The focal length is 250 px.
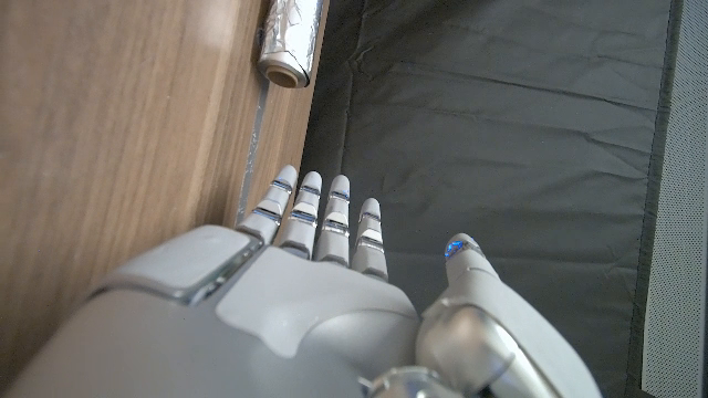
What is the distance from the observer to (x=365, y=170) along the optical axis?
521 mm

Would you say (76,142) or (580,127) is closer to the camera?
(76,142)

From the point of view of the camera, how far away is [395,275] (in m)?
0.51

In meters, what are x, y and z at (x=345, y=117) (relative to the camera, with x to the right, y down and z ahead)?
(-0.028, -0.182, 0.536)

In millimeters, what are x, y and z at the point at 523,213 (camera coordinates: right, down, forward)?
(370, 13, 551)

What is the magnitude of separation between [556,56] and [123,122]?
796 millimetres

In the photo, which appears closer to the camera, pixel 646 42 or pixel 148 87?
pixel 148 87

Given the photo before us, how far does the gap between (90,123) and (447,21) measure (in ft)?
2.21

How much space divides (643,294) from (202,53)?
0.93 meters

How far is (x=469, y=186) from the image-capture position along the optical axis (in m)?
0.54

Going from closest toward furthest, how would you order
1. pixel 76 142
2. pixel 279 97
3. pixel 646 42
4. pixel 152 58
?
pixel 76 142
pixel 152 58
pixel 279 97
pixel 646 42

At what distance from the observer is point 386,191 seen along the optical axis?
519 mm

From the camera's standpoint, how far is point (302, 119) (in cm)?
44.9

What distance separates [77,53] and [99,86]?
11 millimetres

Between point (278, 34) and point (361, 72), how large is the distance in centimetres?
37.9

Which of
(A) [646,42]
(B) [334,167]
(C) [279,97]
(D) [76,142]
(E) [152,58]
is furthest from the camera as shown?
(A) [646,42]

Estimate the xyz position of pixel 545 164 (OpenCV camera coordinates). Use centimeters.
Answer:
(42.8, -9.2, 56.1)

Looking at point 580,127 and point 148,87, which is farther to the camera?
point 580,127

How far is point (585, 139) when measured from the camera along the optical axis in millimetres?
576

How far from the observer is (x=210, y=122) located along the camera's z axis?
16.4cm

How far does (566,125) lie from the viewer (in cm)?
57.1

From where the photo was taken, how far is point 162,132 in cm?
12.4

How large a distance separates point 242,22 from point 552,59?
697 mm
